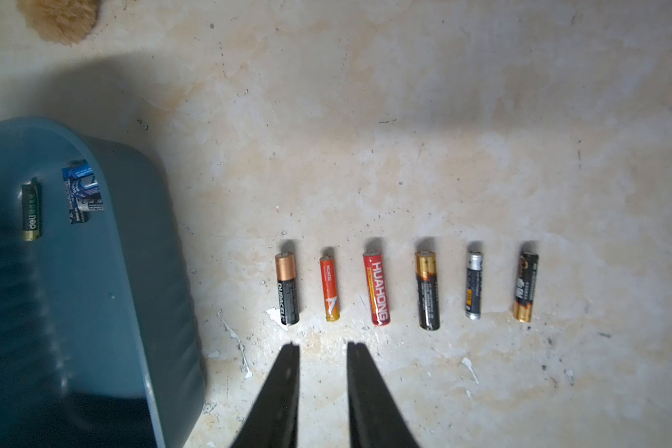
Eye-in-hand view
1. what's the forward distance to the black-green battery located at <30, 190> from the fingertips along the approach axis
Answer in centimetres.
14.5
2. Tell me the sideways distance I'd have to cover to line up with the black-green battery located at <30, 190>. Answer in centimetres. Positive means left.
23.4
